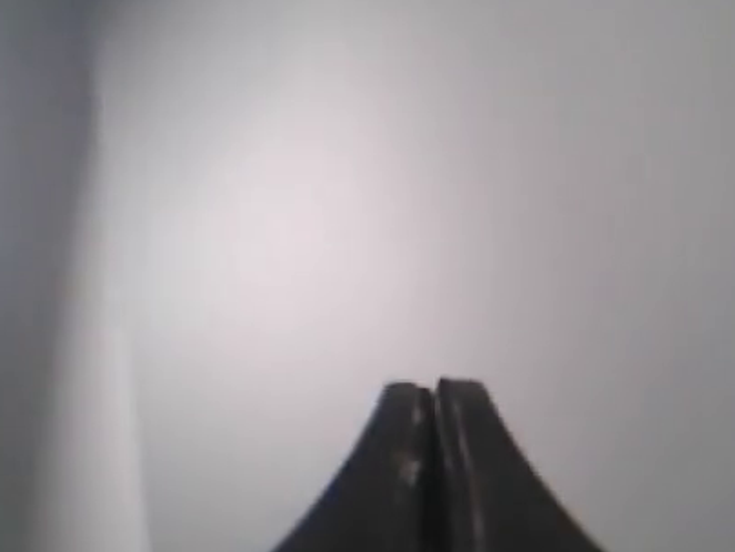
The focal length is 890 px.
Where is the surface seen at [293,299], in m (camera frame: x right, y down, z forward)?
(-0.049, 0.015, 0.604)

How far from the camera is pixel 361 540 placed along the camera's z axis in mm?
81

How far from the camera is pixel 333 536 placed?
82mm

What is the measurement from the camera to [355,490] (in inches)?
3.51

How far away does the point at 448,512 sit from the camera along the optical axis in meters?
0.093

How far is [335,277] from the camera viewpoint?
59.0cm

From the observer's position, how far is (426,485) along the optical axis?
3.78 inches

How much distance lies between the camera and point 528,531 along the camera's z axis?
0.082 m

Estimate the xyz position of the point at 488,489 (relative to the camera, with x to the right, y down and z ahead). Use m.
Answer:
(0.012, 0.021, 0.089)

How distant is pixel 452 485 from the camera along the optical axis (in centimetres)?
9.3

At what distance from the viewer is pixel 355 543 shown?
0.262ft

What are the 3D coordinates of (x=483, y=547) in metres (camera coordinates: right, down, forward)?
(0.010, 0.023, 0.079)
